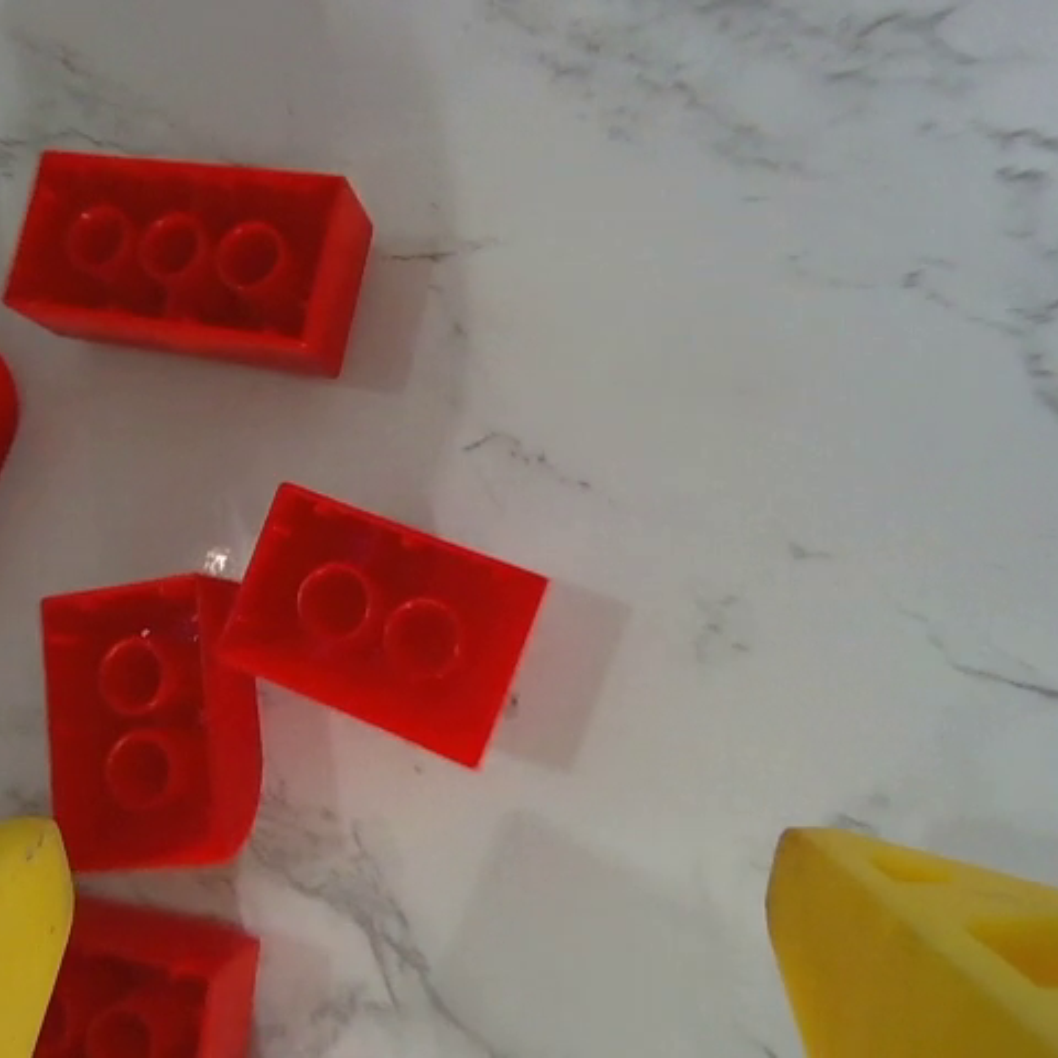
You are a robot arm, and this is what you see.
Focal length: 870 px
Would the horizontal pixel coordinate of the centre be smaller than that of the small red lego at x=225, y=263?
Answer:
No.
If the camera pans steadily, which direction, right or left, makes the small red lego at x=225, y=263 drop out of view soonest?
Answer:
Right.
